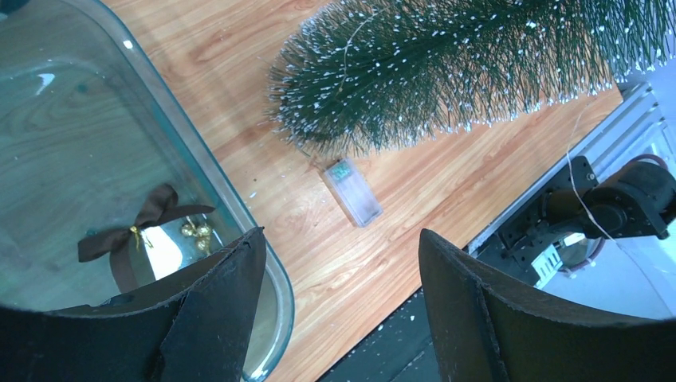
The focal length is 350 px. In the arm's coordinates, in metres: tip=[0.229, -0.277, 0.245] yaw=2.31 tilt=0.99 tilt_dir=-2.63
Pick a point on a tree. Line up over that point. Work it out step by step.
Tree: at (395, 71)
Going straight down, the gripper lands at: (270, 222)
Error right in the picture ~ 0.043 m
Error up in the picture ~ 0.091 m
Picture right, in the arm's axes = (cos(yaw), sin(yaw)) = (cos(2.31), sin(2.31)) = (-0.674, 0.739)
Picture up, in the arm's axes = (-sin(yaw), cos(yaw)) = (-0.739, -0.674)
Move = error right * picture right + error up * picture up = 0.043 * (-0.674, 0.739) + 0.091 * (-0.739, -0.674) = (-0.096, -0.030) m
New position = tip + move = (0.229, -0.277) + (-0.096, -0.030) = (0.133, -0.307) m
Distance to move = sqrt((-0.096)**2 + (-0.030)**2) = 0.101 m
Lined up before the move (within 0.02 m)? 0.101 >= 0.02, so no
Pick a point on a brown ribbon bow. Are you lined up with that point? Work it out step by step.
Brown ribbon bow: at (160, 211)
Going straight down, the gripper lands at: (270, 222)
Error right in the picture ~ -0.105 m
Error up in the picture ~ 0.010 m
Picture right, in the arm's axes = (cos(yaw), sin(yaw)) = (cos(2.31), sin(2.31)) = (-0.674, 0.739)
Picture up, in the arm's axes = (-sin(yaw), cos(yaw)) = (-0.739, -0.674)
Move = error right * picture right + error up * picture up = -0.105 * (-0.674, 0.739) + 0.010 * (-0.739, -0.674) = (0.063, -0.084) m
New position = tip + move = (0.229, -0.277) + (0.063, -0.084) = (0.292, -0.361) m
Distance to move = sqrt(0.063**2 + (-0.084)**2) = 0.105 m
Lined up (within 0.02 m)? 0.105 >= 0.02, so no
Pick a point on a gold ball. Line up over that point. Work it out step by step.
Gold ball: at (186, 230)
Going straight down, the gripper lands at: (270, 222)
Error right in the picture ~ -0.082 m
Error up in the picture ~ -0.008 m
Picture right, in the arm's axes = (cos(yaw), sin(yaw)) = (cos(2.31), sin(2.31)) = (-0.674, 0.739)
Picture up, in the arm's axes = (-sin(yaw), cos(yaw)) = (-0.739, -0.674)
Move = error right * picture right + error up * picture up = -0.082 * (-0.674, 0.739) + (-0.008) * (-0.739, -0.674) = (0.061, -0.055) m
New position = tip + move = (0.229, -0.277) + (0.061, -0.055) = (0.290, -0.332) m
Distance to move = sqrt(0.061**2 + (-0.055)**2) = 0.082 m
Lined up before the move (within 0.02 m)? 0.082 >= 0.02, so no
